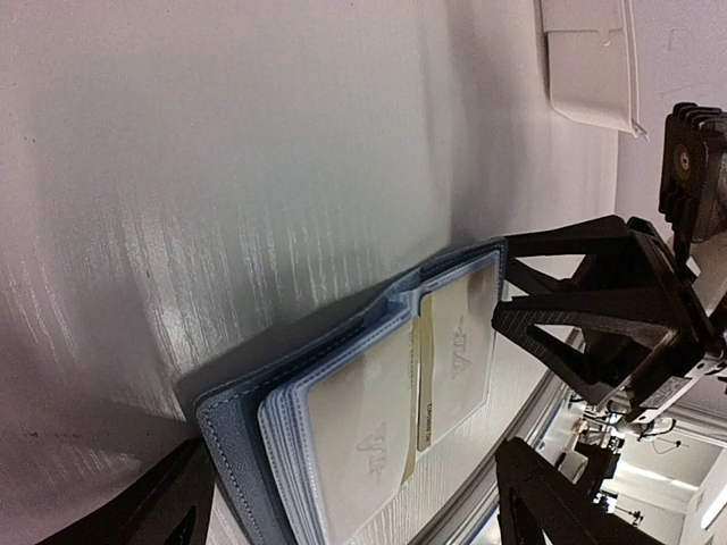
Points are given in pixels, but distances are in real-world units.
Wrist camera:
Input: I'd like to know the distance between pixel (319, 152) and pixel (197, 177). A rough figure will do.
Output: Looks like 4cm.
Input: I'd like to know the distance between pixel (539, 305) and pixel (70, 292). A rough figure will do.
Output: Looks like 16cm.
Input: I'd like to know the distance between pixel (102, 215) and pixel (477, 149). A rough figure will do.
Output: Looks like 16cm.
Input: Compute the depth of pixel (634, 102) in camera coordinates. A rough figure will do.
Output: Approximately 25cm.
Input: the depth at pixel (477, 149)? A rough figure will do.
Output: It's roughly 17cm from the lens.
Input: Which is at less depth: pixel (319, 152) or pixel (539, 305)?
Output: Looks like pixel (319, 152).
Input: Estimate how far from the lens pixel (70, 292) is. A rough figure will do.
Output: Pixel (70, 292) sits about 7cm away.
Input: Depth of pixel (102, 215) from the viewer? A rough figure will do.
Output: About 7cm from the camera.
